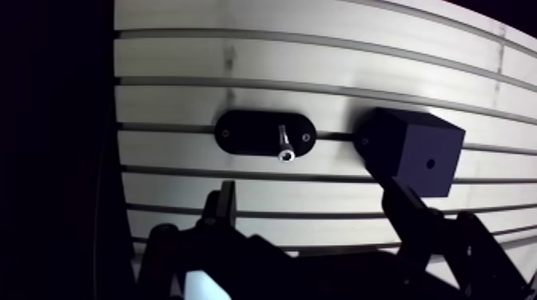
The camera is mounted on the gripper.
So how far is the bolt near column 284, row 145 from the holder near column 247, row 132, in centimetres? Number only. 4.8
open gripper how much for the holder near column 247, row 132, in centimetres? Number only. 4.5
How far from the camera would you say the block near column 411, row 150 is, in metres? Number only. 0.258
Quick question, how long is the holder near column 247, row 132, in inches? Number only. 4.2
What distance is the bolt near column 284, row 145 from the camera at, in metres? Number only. 0.275
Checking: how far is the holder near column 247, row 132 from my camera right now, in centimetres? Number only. 30.6
